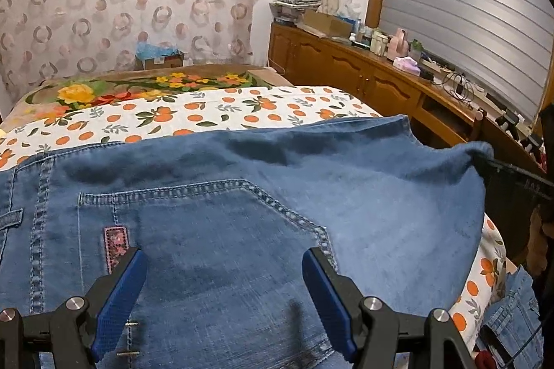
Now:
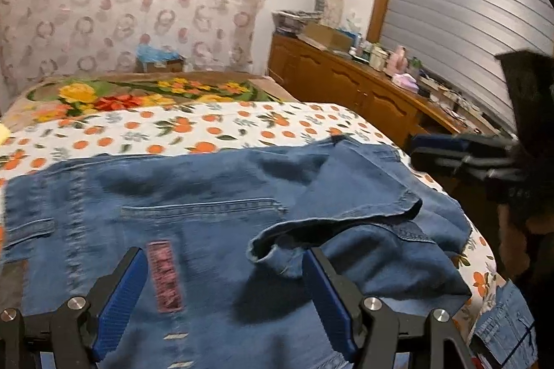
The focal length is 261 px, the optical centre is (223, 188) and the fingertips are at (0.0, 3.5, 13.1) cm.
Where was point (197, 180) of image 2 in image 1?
[157, 164]
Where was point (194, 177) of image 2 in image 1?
[154, 161]
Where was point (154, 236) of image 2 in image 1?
[111, 222]
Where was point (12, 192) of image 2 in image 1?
out of view
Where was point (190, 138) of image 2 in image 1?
[169, 126]
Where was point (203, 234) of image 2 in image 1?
[163, 219]
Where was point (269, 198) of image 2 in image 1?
[237, 178]
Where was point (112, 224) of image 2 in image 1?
[73, 211]
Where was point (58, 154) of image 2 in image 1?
[42, 151]
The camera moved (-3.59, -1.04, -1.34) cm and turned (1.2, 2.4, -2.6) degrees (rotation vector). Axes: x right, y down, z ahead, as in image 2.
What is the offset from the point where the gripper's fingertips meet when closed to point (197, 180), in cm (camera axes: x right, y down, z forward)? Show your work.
Same point in image 1: (157, 164)
Lens distortion: small
With the camera's turn undone = (157, 164) rotated by (-1.2, -2.4, 2.6) degrees = (146, 166)
Shift in x = 146 - 197 = -51 px
Pixels from centre = 146 - 223 = -77 px
Depth = (focal length * move right - pixels from centre * move ahead) / shift = (261 * (-3.59) - (-77) * (-1.34)) / (-51) = (-936.99 - 103.18) / (-51) = -1040.17 / (-51) = 20.4 cm
Right of the camera = (x - centre x) * depth / focal length = (197 - 223) * 20.4 / 261 = -2.0 cm
Down from the camera = (y - centre y) * depth / focal length = (180 - 188) * 20.4 / 261 = -0.6 cm
Offset = (right, down, depth) - fingertips = (-2.0, -0.6, 20.4) - (0.0, 3.5, 13.1) = (-2.0, -4.1, 7.3) cm
Is that point where the fingertips would close? no
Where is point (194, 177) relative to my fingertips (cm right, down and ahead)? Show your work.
Same point in image 1: (154, 161)
Lens distortion: small
With the camera's turn undone = (154, 161) rotated by (-1.2, -2.4, 2.6) degrees = (144, 163)
Shift in x = 144 - 194 = -50 px
Pixels from centre = 144 - 223 = -79 px
Depth = (focal length * move right - pixels from centre * move ahead) / shift = (261 * (-3.59) - (-79) * (-1.34)) / (-50) = (-936.99 - 105.86) / (-50) = -1042.85 / (-50) = 20.9 cm
Right of the camera = (x - centre x) * depth / focal length = (194 - 223) * 20.9 / 261 = -2.3 cm
Down from the camera = (y - centre y) * depth / focal length = (177 - 188) * 20.9 / 261 = -0.9 cm
Offset = (right, down, depth) - fingertips = (-2.3, -0.9, 20.9) - (0.0, 3.5, 13.1) = (-2.3, -4.4, 7.8) cm
Is that point where the fingertips would close? no
